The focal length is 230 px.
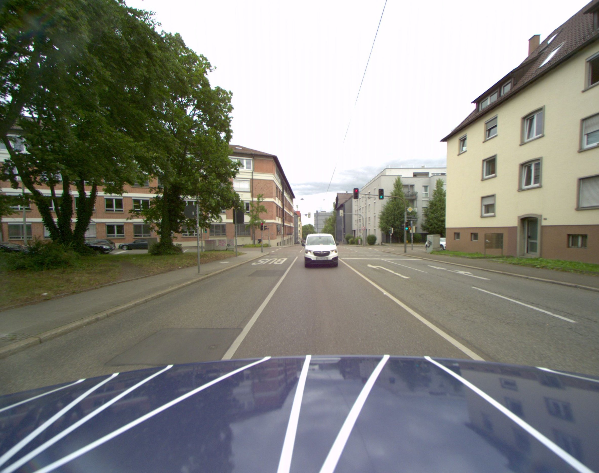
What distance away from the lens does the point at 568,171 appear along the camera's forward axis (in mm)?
11555

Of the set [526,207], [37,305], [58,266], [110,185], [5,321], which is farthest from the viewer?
[526,207]

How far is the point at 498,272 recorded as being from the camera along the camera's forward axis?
412 inches

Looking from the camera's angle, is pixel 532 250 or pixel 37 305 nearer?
pixel 37 305

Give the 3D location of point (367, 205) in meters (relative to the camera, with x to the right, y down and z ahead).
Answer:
(15.70, -7.12, 52.39)

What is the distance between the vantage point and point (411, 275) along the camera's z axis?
10023 millimetres

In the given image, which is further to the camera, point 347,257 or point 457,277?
point 347,257

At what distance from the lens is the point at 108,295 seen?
6902mm

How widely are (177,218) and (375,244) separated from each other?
33045 millimetres

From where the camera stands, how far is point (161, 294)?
7026 mm

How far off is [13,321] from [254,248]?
27775 millimetres

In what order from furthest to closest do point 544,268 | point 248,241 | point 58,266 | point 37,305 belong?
point 248,241 > point 544,268 > point 58,266 > point 37,305

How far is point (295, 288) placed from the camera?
7686 mm

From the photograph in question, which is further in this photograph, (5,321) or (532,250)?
(532,250)

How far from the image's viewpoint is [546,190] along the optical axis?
498 inches

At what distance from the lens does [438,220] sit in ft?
122

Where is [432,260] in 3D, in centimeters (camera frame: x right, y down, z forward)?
(933, 172, 1573)

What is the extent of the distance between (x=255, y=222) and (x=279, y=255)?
1420cm

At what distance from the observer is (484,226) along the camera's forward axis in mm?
17416

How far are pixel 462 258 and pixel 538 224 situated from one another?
14.5 ft

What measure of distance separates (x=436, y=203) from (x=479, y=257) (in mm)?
25668

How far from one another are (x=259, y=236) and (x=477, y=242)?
100ft

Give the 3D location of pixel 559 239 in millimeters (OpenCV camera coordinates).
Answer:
(14230, 148, 12009)
